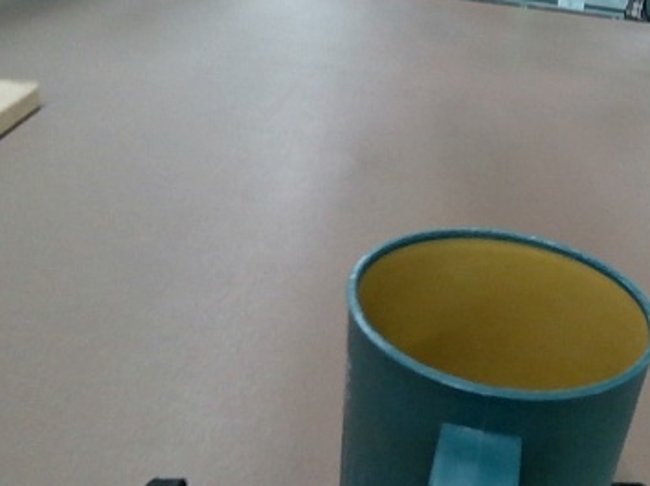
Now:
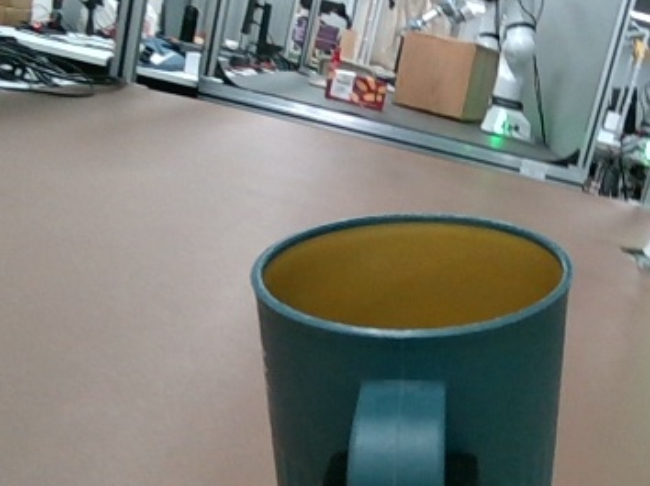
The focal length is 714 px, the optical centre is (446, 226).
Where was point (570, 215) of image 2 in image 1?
[614, 48]
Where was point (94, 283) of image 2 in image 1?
[162, 178]
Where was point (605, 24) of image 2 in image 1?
out of view
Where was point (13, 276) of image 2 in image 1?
[88, 180]
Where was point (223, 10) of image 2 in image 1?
out of view
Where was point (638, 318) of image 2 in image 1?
out of view
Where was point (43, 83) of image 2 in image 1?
out of view
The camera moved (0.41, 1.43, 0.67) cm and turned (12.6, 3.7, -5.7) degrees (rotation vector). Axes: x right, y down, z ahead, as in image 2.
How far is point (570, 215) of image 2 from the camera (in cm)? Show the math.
In image 1: (614, 48)
Lens distortion: small
With the camera's turn undone = (614, 48) rotated by (-12.6, -3.7, 5.7) degrees = (571, 224)
Shift in y = 224 - 215 = 9 px, too small to triangulate
Estimated depth ~ 119.1 cm
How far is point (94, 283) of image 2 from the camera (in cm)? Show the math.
In image 1: (162, 178)
Lens distortion: small
With the camera's turn undone = (162, 178) rotated by (-12.6, -3.7, 5.7) degrees = (104, 305)
Shift in y = 305 - 283 = 22 px
Pixels from centre = 305 - 226 = 79 px
Depth = (focal length * move down - pixels from centre * move ahead) / shift = (714 * 1.43 - 79 * 0.67) / 22 = (1021.02 - 52.93) / 22 = 968.09 / 22 = 44.0 cm
